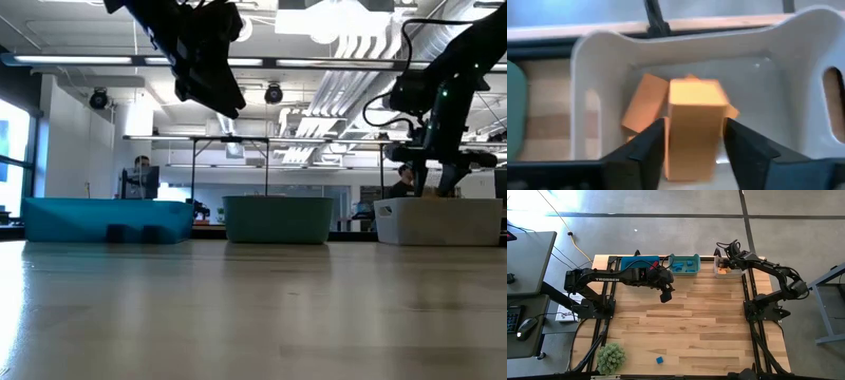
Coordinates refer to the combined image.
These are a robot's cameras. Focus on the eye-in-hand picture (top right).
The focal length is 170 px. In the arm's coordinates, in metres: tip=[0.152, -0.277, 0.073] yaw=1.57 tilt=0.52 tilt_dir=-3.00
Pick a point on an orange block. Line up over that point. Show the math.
Orange block: pixel (695, 126)
Spot straight below the gripper: (695, 124)
Gap right in the image ≈ 0.000 m
Gap up in the image ≈ -0.001 m
Image right, in the arm's axes = (cos(yaw), sin(yaw)) = (cos(1.57), sin(1.57)) = (0.001, 1.000)
Image up, in the arm's axes = (-sin(yaw), cos(yaw)) = (-1.000, 0.001)
Move = gap right · image right + gap up · image up = 0.000 · (0.001, 1.000) + (-0.001) · (-1.000, 0.001) = (0.001, 0.000) m
New position = tip + move = (0.152, -0.277) + (0.001, 0.000) = (0.153, -0.277) m
Distance to move = √(0.001² + 0.000²) = 0.001 m
Lined up before the move (within 0.02 m)? 0.001 < 0.02, so yes
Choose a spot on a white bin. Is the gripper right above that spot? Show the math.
White bin: pixel (612, 47)
Spot straight below the gripper: (695, 124)
Gap right in the image ≈ -0.071 m
Gap up in the image ≈ 0.066 m
Image right, in the arm's axes = (cos(yaw), sin(yaw)) = (cos(1.57), sin(1.57)) = (0.001, 1.000)
Image up, in the arm's axes = (-sin(yaw), cos(yaw)) = (-1.000, 0.001)
Move = gap right · image right + gap up · image up = -0.071 · (0.001, 1.000) + 0.066 · (-1.000, 0.001) = (-0.066, -0.071) m
New position = tip + move = (0.152, -0.277) + (-0.066, -0.071) = (0.086, -0.348) m
Distance to move = √((-0.066)² + (-0.071)²) = 0.097 m
Lined up (within 0.02 m)? 0.097 ≥ 0.02, so no
